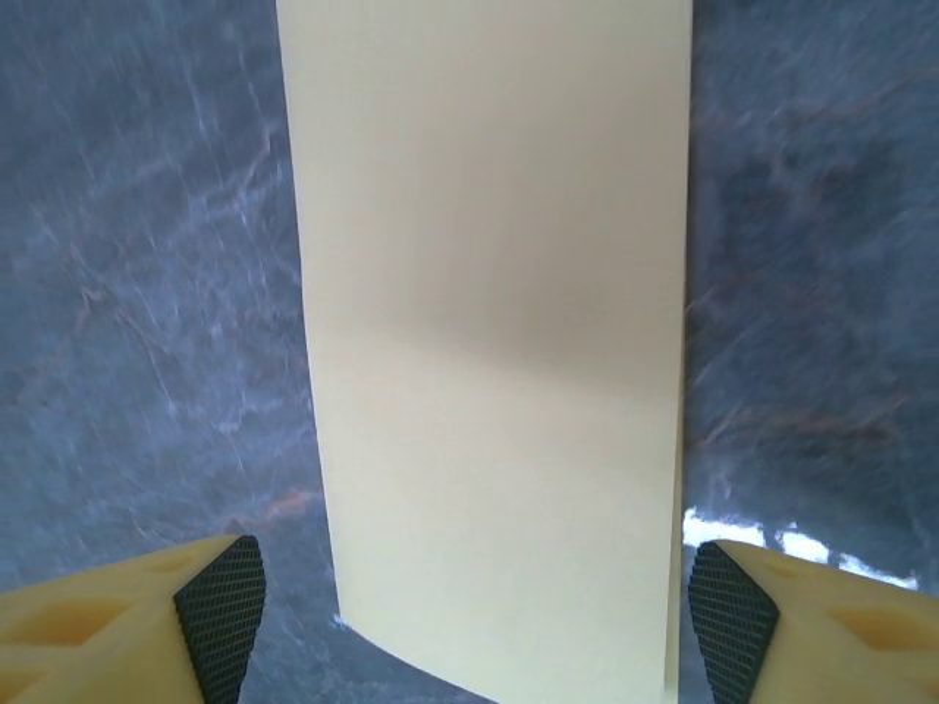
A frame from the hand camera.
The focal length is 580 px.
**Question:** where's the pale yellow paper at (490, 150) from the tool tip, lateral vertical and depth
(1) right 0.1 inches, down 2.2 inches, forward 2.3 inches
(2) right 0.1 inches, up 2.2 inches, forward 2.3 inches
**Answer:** 2

